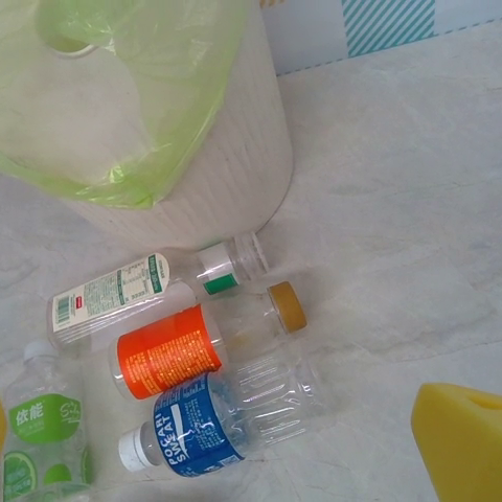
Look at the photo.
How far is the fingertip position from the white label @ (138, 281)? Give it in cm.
26.7
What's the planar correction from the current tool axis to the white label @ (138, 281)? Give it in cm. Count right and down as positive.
(-5.6, 10.7)
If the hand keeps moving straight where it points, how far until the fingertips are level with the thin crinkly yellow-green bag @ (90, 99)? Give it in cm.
16.7
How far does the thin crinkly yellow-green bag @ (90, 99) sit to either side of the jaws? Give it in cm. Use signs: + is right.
-6.2
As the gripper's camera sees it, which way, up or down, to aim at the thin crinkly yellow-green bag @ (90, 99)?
up
